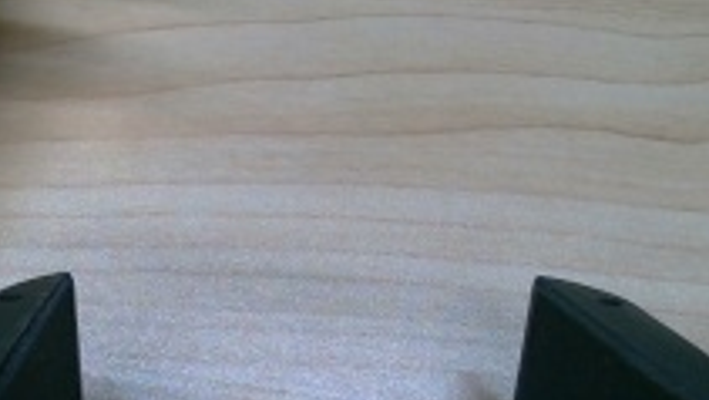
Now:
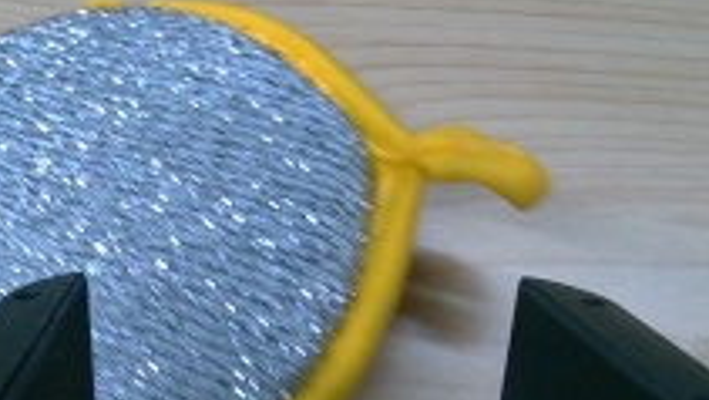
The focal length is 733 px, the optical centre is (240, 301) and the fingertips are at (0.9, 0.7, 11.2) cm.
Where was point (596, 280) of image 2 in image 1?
[221, 39]
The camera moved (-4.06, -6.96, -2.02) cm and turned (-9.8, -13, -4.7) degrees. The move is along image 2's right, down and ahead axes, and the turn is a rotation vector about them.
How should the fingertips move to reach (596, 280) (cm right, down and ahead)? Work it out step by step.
Same point in image 1: (221, 39)
Lens distortion: small
With the camera's turn undone = (221, 39) rotated by (9.8, 13, 4.7) degrees = (425, -116)
Disparity in y = -116 − 280 = -396 px
Pixels from centre = -116 − 301 = -417 px
Depth = (focal length × move down − pixels from centre × move ahead) ÷ disparity = (733 × (-6.96) − (-417) × (-2.02)) ÷ (-396) = (-5101.68 − 842.34) ÷ (-396) = -5944.02 ÷ (-396) = 15.0 cm
Right of the camera = (x − centre x) × depth ÷ focal length = (596 − 240) × 15.0 ÷ 733 = 7.3 cm
Down from the camera = (y − centre y) × depth ÷ focal length = (280 − 301) × 15.0 ÷ 733 = -0.4 cm
From the fingertips = (right, down, depth) − fingertips = (7.3, -0.4, 15.0) − (0.9, 0.7, 11.2) = (6.4, -1.1, 3.8) cm
Between the fingers? no
